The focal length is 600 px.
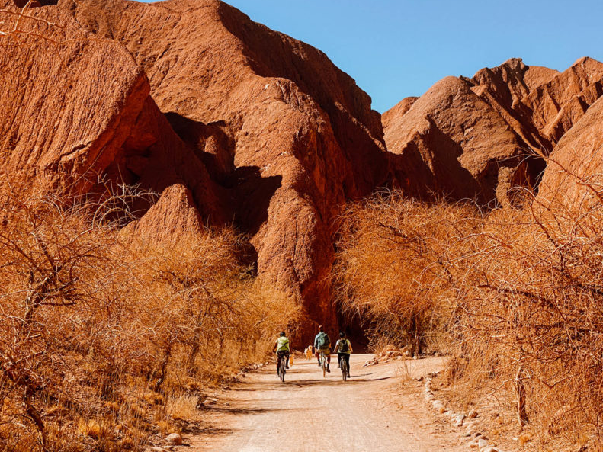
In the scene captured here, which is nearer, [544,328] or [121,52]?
[544,328]

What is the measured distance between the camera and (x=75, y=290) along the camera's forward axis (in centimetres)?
742

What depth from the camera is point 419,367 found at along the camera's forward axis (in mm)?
19721

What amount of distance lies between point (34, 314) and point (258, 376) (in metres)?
18.2

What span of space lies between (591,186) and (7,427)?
6.93m

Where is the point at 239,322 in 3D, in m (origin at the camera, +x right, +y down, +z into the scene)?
(-2.42, 3.79, 23.29)

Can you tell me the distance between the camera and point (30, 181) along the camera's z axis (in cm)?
1263

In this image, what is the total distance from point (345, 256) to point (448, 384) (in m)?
11.3

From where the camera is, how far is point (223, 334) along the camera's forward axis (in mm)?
20628

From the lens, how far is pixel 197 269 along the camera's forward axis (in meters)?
17.8

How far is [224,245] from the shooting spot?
75.6 feet

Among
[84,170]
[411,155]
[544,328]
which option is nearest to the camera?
[544,328]

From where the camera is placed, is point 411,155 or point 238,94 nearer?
point 238,94

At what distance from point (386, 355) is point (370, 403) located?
1372 cm

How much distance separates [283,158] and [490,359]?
143ft

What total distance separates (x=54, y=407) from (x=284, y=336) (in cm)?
1297

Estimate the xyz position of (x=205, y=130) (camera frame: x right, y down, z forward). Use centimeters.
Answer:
(-880, -869, 5520)

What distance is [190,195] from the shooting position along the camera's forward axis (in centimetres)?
4521

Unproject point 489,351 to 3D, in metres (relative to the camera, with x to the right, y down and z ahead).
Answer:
(2.32, 1.55, 7.36)

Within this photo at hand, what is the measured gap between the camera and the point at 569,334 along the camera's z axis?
5680mm

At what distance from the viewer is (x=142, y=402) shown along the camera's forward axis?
1205 centimetres

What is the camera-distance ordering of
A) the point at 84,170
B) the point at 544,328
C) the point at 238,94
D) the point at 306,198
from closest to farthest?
the point at 544,328 < the point at 84,170 < the point at 306,198 < the point at 238,94

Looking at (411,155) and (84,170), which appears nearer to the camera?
(84,170)
